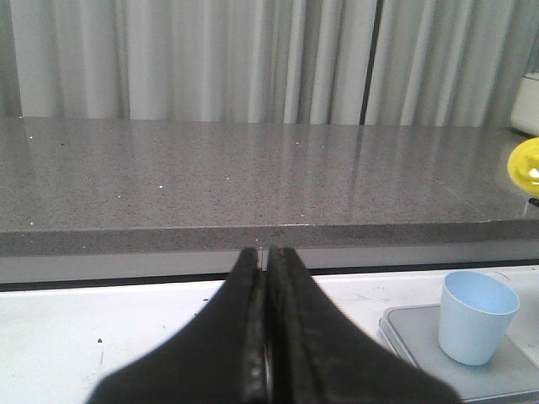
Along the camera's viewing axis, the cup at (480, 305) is 470 mm out.
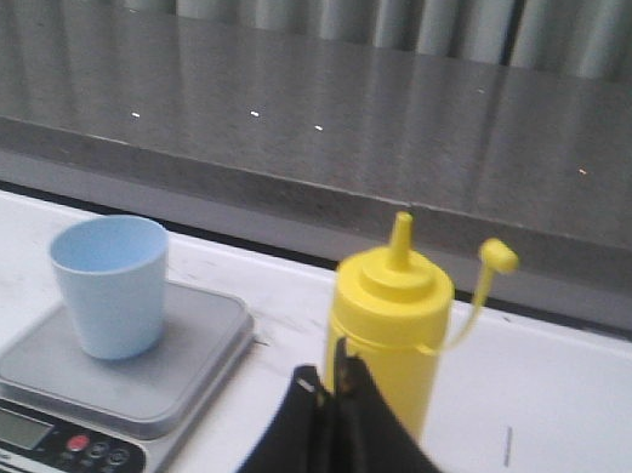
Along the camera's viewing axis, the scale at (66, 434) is 376 mm out.
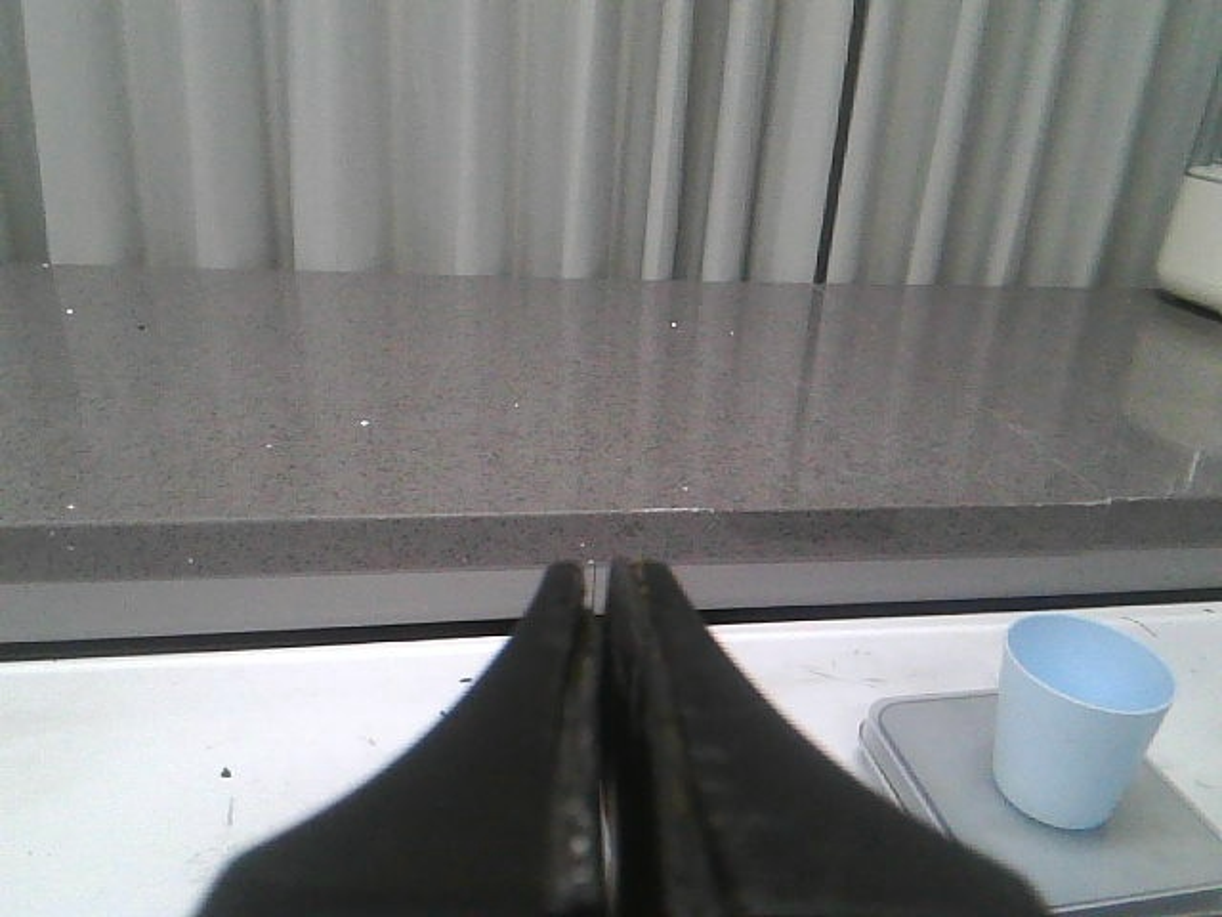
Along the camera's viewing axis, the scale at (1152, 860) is 451 mm out.
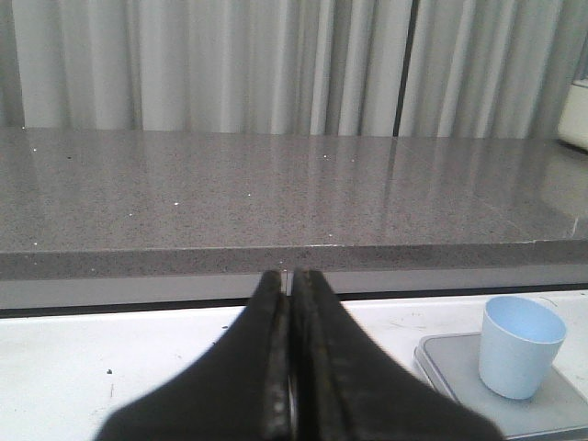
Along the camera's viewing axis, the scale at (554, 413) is 451 mm out.
